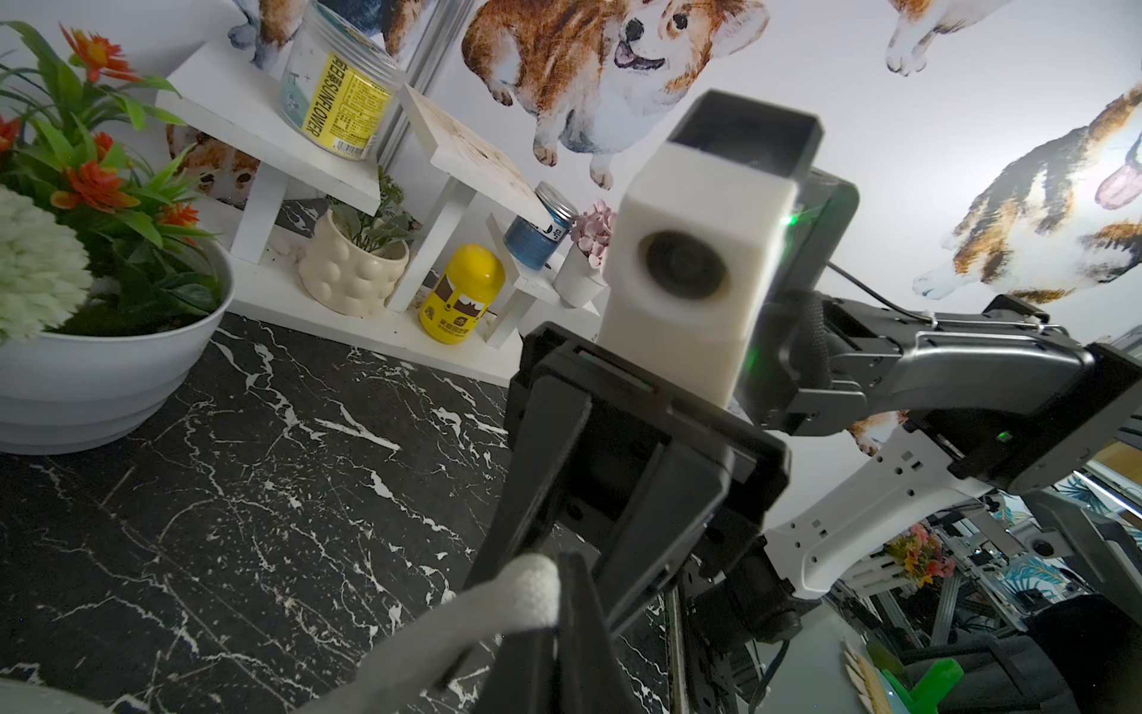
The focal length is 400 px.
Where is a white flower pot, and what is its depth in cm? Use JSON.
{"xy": [580, 284], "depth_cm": 50.1}
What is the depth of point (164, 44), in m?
0.347
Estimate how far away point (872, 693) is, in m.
0.691
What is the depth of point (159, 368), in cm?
22.4
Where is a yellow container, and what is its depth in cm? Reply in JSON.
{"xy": [470, 284], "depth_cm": 49.6}
